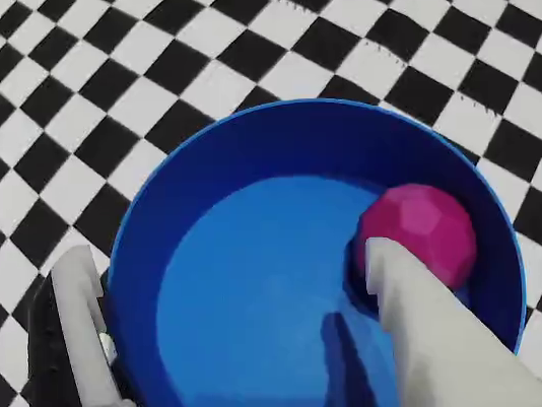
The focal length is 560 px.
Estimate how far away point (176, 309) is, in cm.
15.8
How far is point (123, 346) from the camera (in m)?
0.12
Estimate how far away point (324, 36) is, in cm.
20.8
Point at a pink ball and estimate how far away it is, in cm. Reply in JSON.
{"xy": [415, 214], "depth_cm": 14.3}
